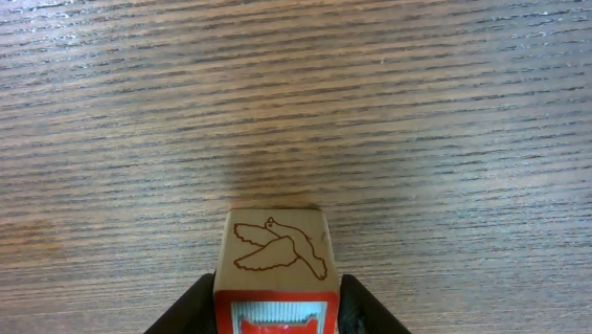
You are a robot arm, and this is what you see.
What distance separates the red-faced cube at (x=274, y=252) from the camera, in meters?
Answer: 0.087 meters.
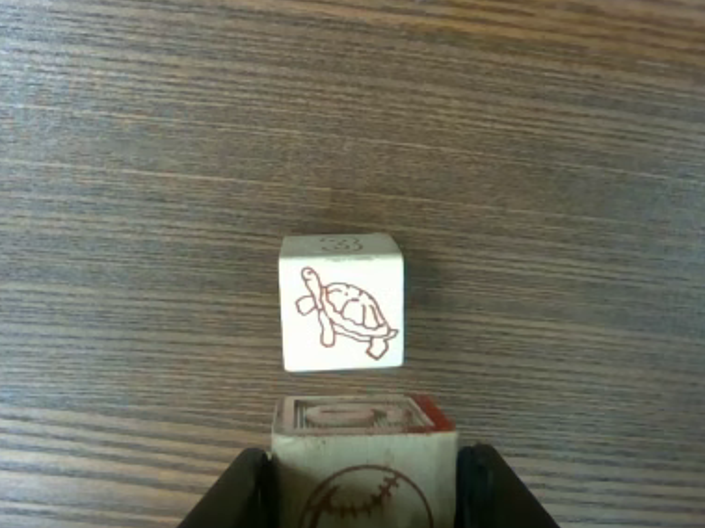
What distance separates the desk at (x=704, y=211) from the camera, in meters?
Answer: 0.177 meters.
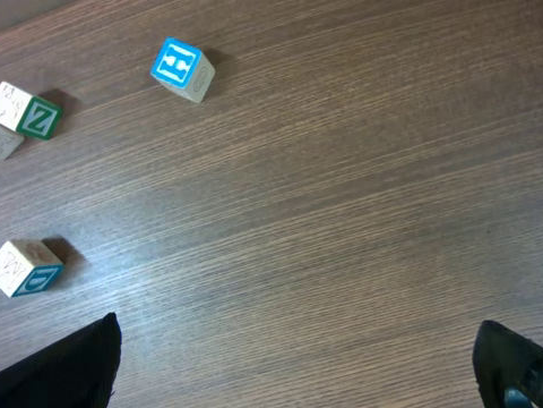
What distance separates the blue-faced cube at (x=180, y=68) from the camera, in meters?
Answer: 0.265 meters.
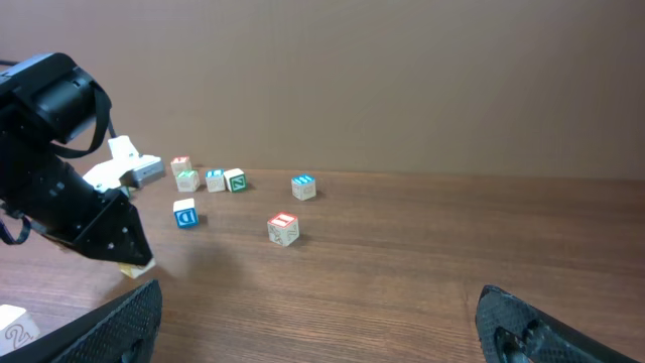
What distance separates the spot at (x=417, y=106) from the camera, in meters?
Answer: 0.555 meters.
